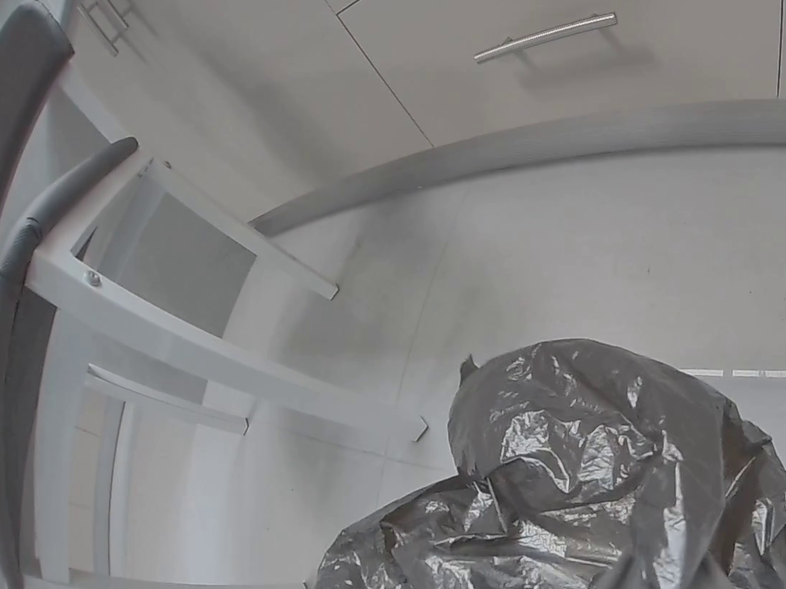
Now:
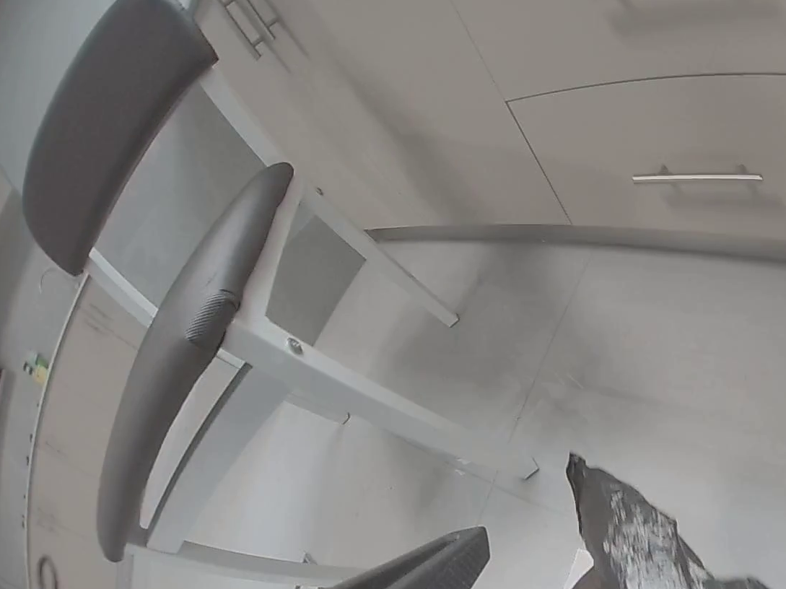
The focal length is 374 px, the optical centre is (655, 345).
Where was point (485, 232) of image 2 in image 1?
[361, 193]
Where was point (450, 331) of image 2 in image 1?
[332, 304]
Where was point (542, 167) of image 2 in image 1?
[387, 81]
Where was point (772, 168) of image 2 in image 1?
[629, 10]
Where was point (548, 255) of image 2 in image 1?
[425, 199]
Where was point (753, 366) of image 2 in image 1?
[656, 257]
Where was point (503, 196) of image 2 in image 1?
[358, 132]
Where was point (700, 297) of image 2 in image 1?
[588, 199]
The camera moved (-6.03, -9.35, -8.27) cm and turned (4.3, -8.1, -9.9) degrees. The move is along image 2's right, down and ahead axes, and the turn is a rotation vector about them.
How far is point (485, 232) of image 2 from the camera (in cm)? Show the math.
In image 1: (361, 193)
Lens distortion: too large to triangulate
Estimated depth ≈ 79.0 cm
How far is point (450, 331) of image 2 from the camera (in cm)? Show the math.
In image 1: (332, 304)
Lens distortion: too large to triangulate
Estimated depth ≈ 69.7 cm
